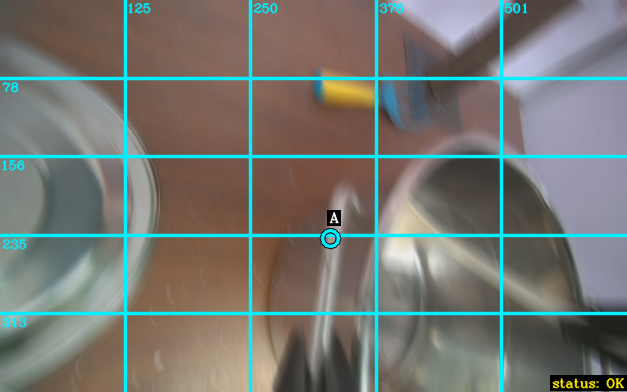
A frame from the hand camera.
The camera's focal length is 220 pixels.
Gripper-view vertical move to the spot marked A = Up.
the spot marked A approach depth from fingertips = 14 millimetres.
